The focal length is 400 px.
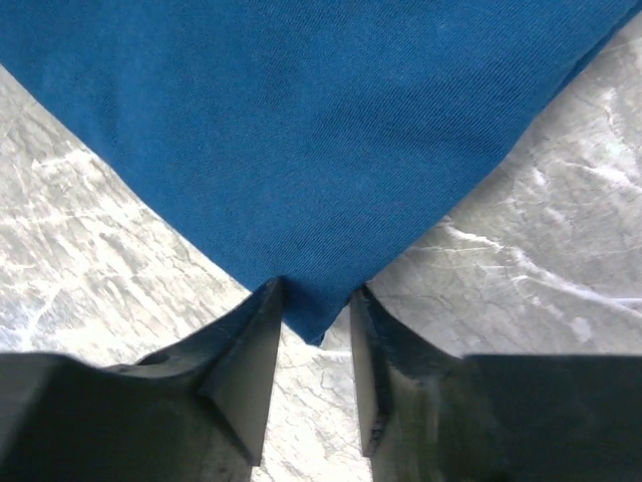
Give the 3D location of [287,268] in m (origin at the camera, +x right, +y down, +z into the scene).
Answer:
(-0.015, 0.011, 0.141)

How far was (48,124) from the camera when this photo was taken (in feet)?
0.62

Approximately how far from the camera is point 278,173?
0.13 metres

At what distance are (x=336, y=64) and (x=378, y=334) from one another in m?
0.07

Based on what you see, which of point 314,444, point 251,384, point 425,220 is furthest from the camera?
point 314,444

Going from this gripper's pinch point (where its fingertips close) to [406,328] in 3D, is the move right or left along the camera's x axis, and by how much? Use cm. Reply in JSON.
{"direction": "right", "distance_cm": 2.4}

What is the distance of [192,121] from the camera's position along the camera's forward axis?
13.6cm

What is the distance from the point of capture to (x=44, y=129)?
0.627ft

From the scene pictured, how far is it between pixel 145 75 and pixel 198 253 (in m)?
0.08

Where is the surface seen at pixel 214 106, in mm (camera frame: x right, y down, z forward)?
(-38, -44, 131)

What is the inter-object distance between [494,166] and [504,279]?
0.04 metres

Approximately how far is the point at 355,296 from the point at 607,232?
2.95 inches

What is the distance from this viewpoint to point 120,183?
0.18 meters

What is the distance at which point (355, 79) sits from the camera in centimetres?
10.7

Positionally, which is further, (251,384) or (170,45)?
(170,45)

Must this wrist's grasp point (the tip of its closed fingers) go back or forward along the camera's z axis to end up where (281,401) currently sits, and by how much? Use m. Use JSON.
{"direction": "forward", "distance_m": 0.048}

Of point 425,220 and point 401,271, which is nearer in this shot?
point 425,220

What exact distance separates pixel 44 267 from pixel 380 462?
0.25m

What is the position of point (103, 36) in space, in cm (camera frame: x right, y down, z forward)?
(-7.9, -7.1, 13.8)

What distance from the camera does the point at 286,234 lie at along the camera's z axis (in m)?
0.14

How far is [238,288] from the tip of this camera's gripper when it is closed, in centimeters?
4.7

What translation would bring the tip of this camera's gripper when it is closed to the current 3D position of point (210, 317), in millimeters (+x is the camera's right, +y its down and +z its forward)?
(-53, 20, 45)

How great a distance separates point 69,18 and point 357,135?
0.12 m

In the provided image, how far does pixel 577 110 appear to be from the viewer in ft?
0.34

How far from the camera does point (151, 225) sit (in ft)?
0.61

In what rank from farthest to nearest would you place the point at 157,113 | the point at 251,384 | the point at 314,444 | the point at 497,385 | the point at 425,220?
the point at 314,444, the point at 157,113, the point at 425,220, the point at 251,384, the point at 497,385

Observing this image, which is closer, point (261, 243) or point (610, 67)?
point (610, 67)
